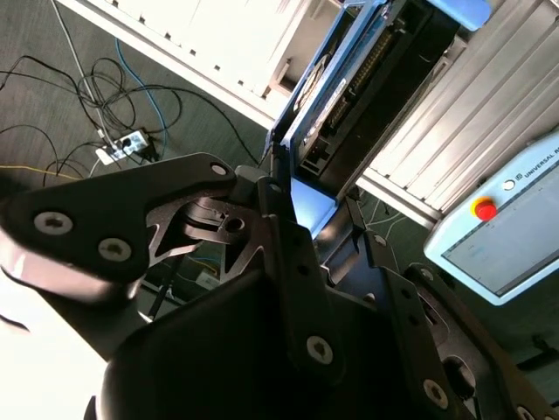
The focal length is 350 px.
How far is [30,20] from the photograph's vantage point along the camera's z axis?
123.2cm

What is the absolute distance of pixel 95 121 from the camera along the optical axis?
4.596 ft

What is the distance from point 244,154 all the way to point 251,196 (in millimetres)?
1351

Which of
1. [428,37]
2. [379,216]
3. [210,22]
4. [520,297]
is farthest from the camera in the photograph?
[520,297]

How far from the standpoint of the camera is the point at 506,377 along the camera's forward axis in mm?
90

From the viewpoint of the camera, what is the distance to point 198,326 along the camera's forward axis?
0.066m

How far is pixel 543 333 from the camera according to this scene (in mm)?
1874

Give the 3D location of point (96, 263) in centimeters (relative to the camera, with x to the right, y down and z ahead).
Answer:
(-3.4, 1.0, 6.5)

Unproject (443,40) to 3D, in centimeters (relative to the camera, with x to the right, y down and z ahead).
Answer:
(5.8, -5.9, 12.1)

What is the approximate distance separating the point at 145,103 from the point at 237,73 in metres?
0.994

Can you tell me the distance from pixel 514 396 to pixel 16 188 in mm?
1969

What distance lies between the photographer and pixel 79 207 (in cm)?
7.3

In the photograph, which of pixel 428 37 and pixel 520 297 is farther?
pixel 520 297

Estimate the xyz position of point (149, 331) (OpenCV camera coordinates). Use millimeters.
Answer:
(-23, 22, 62)

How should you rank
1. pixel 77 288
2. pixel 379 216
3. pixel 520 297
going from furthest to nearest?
pixel 520 297 > pixel 379 216 > pixel 77 288

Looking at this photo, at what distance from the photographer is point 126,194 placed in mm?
83

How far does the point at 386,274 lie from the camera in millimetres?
101

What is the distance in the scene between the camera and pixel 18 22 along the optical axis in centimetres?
123.7

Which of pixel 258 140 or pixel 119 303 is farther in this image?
pixel 258 140

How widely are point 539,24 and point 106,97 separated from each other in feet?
4.505

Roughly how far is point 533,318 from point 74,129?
7.939ft

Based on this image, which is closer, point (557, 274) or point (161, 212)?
point (161, 212)

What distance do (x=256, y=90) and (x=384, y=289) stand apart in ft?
1.533
